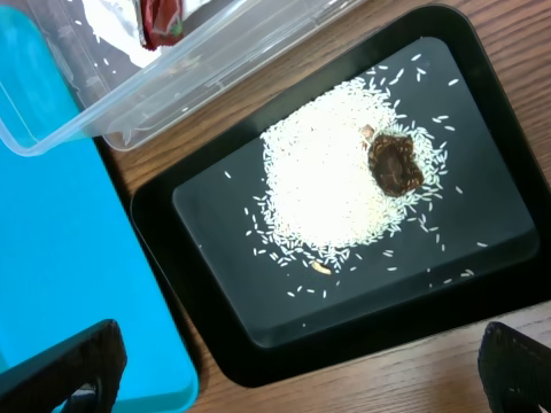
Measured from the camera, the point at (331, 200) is 28 centimeters away.
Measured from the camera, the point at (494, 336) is 9 centimeters away.
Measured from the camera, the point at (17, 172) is 39 centimeters away.
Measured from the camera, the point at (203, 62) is 24 centimeters away.
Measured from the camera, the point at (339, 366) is 32 centimeters away.
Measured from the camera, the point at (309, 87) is 26 centimeters away.
